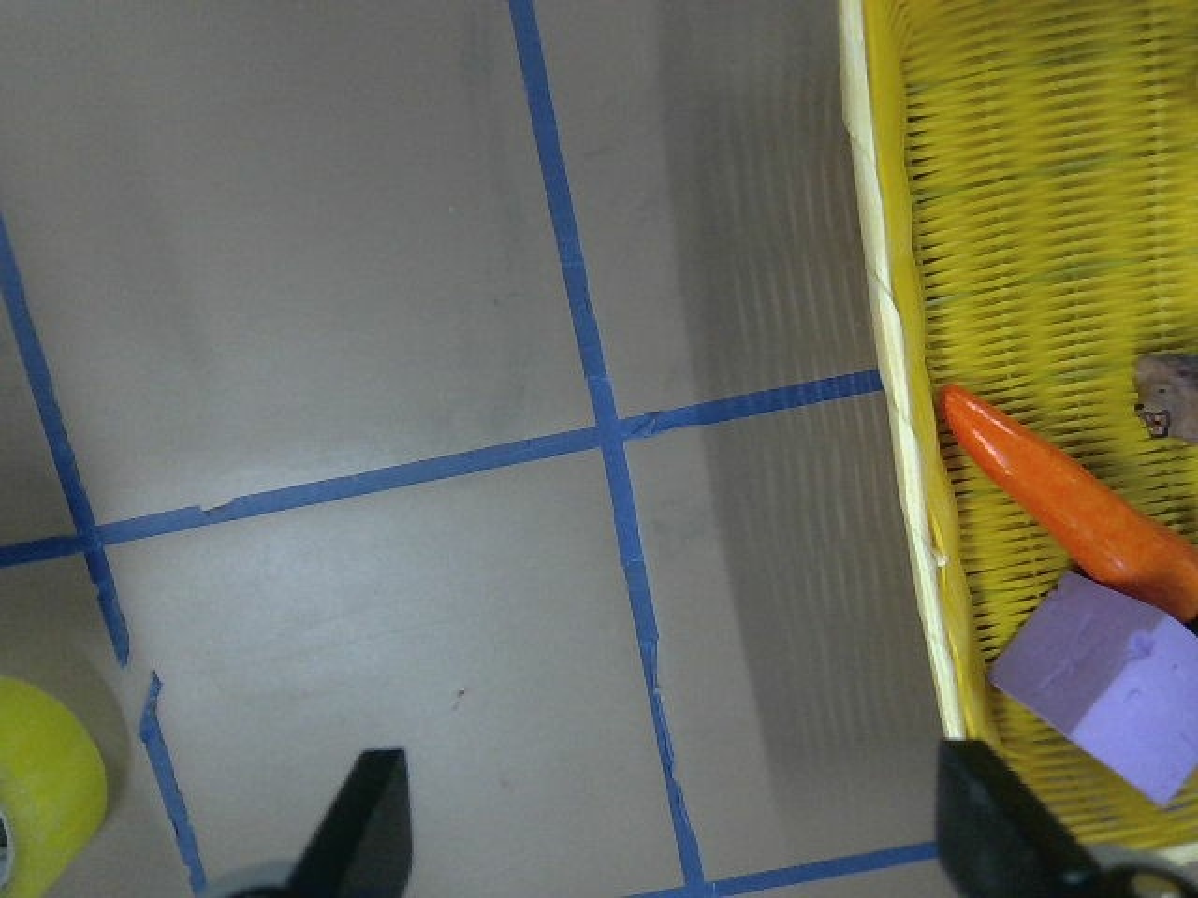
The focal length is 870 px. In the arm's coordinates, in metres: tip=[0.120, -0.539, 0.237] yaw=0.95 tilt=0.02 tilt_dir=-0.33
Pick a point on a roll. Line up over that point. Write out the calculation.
Roll: pixel (51, 767)
Where the gripper would land: (630, 515)
Gap right in the picture ≈ -0.264 m
Gap up in the picture ≈ -0.107 m
Picture right, in the arm's axes = (cos(yaw), sin(yaw)) = (cos(0.95), sin(0.95)) = (0.582, 0.813)
Picture up, in the arm's axes = (-sin(yaw), cos(yaw)) = (-0.813, 0.582)
Move = gap right × picture right + gap up × picture up = -0.264 × (0.582, 0.813) + (-0.107) × (-0.813, 0.582) = (-0.067, -0.277) m
New position = tip + move = (0.120, -0.539) + (-0.067, -0.277) = (0.053, -0.816) m
Length of the move = √((-0.067)² + (-0.277)²) = 0.285 m
Lined up to begin with (within 0.02 m)? 0.285 ≥ 0.02, so no
